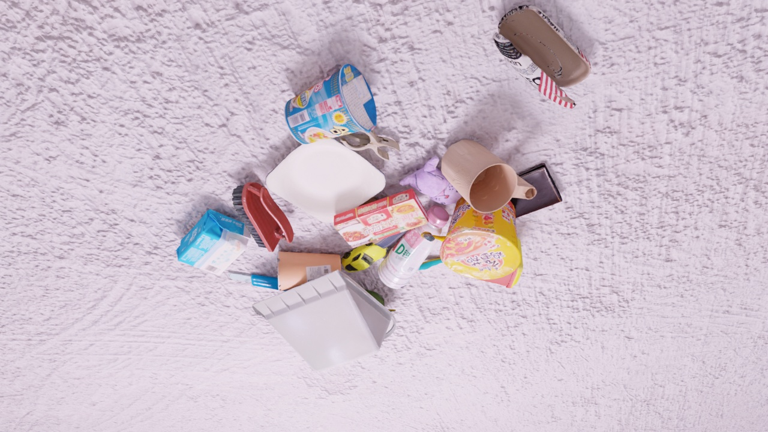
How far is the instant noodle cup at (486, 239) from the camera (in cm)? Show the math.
Endpoints: (440, 249), (521, 248)
Real size ≈ 14.3 cm
Size in the image = √((521 - 440)² + (249 - 248)²) = 81 px
Focal length ≈ 550 px
Depth = focal length × real size / size in the image = 550 × 14.3 / 81 = 97.1 cm
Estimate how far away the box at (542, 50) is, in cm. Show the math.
Endpoints: (498, 26), (575, 103)
Real size ≈ 14.9 cm
Size in the image = √((575 - 498)² + (103 - 26)²) = 109 px
Depth = focal length × real size / size in the image = 550 × 14.9 / 109 = 75.2 cm
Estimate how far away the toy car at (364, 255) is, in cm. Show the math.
Endpoints: (342, 266), (386, 248)
Real size ≈ 9.6 cm
Size in the image = √((386 - 342)² + (266 - 248)²) = 48 px
Depth = focal length × real size / size in the image = 550 × 9.6 / 48 = 110.0 cm
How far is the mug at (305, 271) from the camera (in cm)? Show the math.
Endpoints: (277, 267), (341, 268)
Real size ≈ 12.6 cm
Size in the image = √((341 - 277)² + (268 - 267)²) = 64 px
Depth = focal length × real size / size in the image = 550 × 12.6 / 64 = 108.3 cm
